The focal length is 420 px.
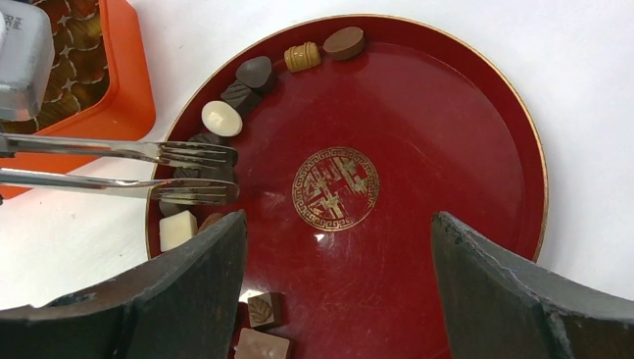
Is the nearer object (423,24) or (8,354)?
(8,354)

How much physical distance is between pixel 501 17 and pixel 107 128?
0.36 m

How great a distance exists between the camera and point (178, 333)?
8.9 cm

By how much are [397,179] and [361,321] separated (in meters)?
0.11

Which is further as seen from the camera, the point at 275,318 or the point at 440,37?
the point at 440,37

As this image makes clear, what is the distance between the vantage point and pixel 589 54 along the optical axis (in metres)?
0.32

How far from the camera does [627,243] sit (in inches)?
10.51

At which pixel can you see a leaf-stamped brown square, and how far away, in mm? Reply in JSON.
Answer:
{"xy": [265, 309], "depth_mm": 299}

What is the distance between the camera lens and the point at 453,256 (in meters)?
0.12

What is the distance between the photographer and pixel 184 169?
1.155 ft

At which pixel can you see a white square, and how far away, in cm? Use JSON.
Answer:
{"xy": [177, 229], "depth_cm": 33.9}

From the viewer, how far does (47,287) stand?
1.243ft

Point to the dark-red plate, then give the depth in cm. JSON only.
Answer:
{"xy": [418, 130], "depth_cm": 33.0}

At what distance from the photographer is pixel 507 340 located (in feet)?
0.26

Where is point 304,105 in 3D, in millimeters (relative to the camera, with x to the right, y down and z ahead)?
(-10, -64, 368)

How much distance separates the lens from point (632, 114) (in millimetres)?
295

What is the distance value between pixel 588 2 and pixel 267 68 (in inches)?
10.91

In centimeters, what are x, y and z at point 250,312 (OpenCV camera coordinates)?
(-4.6, 9.3, 30.2)

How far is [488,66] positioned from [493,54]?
4.4cm

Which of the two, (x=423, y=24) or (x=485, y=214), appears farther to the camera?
(x=423, y=24)
